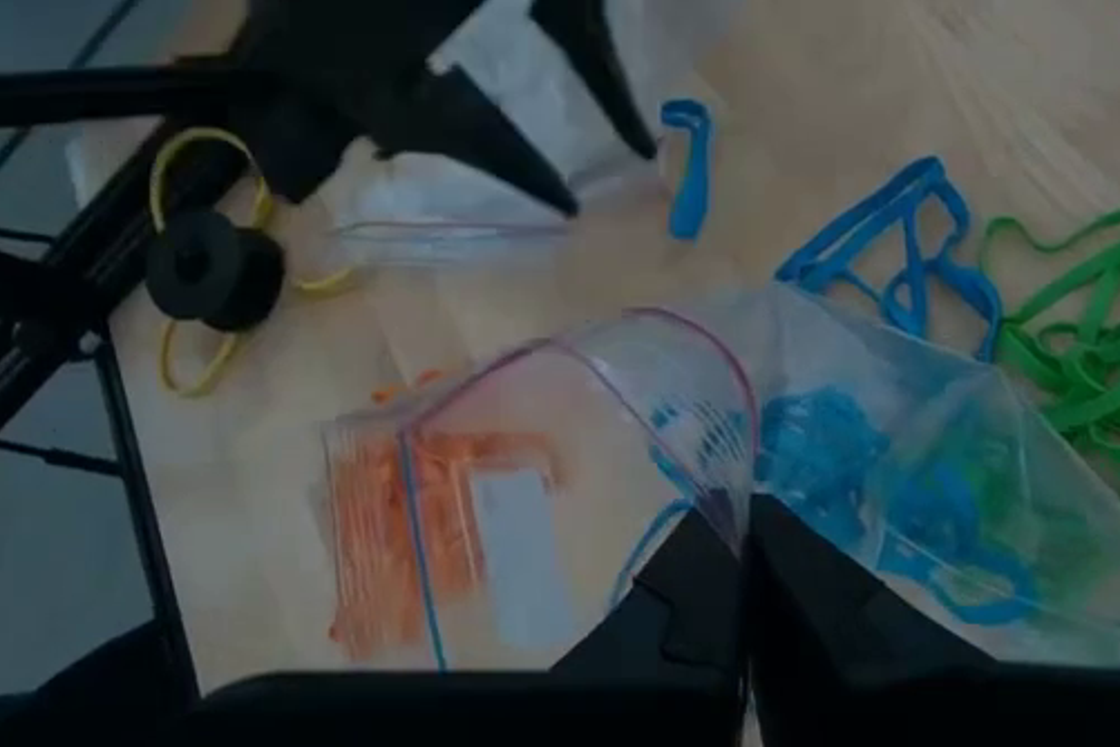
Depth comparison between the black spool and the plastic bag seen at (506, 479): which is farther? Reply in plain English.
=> That's the black spool.
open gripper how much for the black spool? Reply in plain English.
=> 0.077 meters wide.
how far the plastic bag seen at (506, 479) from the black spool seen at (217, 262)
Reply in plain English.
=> Straight line: 0.228 meters.
